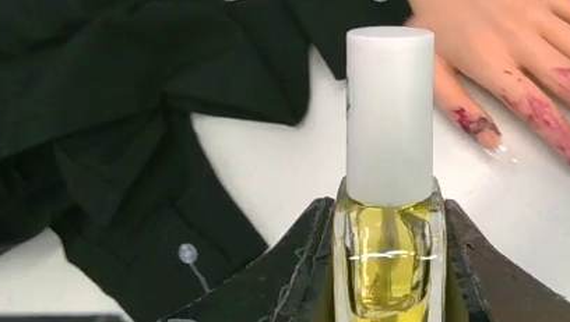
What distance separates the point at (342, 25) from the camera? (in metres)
0.339 metres.
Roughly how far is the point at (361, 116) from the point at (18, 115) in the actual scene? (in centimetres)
Best guess: 33.3 centimetres.
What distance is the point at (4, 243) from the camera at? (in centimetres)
Roughly 39.8 centimetres from the viewpoint.
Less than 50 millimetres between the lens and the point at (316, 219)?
Nope.
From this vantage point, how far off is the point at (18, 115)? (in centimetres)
I'd say 39.2 centimetres.
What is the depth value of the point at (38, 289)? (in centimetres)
The depth is 43.2 centimetres.
